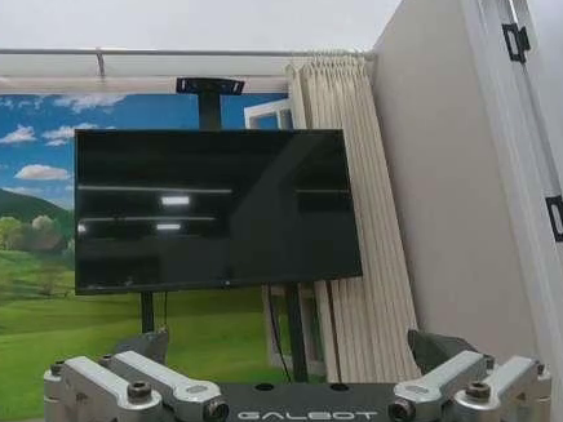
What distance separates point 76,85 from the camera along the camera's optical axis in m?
2.00

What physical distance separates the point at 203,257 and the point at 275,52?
0.95m

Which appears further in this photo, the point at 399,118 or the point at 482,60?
the point at 399,118

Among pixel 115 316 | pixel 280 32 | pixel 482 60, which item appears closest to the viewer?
pixel 482 60

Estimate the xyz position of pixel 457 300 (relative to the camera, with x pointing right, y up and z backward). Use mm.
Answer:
(576, -292, -1656)

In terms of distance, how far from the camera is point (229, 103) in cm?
211.6

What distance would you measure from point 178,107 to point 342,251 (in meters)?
0.90

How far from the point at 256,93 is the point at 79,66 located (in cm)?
72.7

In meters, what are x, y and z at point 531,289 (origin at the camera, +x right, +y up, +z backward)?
(0.651, -0.206, -1.323)

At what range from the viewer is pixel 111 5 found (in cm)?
215.5

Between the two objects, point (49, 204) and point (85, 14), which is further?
point (85, 14)

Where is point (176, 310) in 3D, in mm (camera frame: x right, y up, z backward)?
(-386, -365, -1827)

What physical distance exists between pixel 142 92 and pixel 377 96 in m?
0.98

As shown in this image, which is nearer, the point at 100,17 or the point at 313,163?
the point at 313,163

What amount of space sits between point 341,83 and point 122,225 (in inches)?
41.99

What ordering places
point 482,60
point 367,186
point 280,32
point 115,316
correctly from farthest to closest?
1. point 280,32
2. point 367,186
3. point 115,316
4. point 482,60

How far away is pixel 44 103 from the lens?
6.407 ft

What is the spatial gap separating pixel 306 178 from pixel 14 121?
114.5 centimetres

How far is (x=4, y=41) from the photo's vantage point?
6.583 ft

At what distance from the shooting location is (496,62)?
1452 millimetres

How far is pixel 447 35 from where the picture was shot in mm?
1668

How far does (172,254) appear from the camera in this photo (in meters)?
1.63

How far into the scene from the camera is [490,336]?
4.960 feet
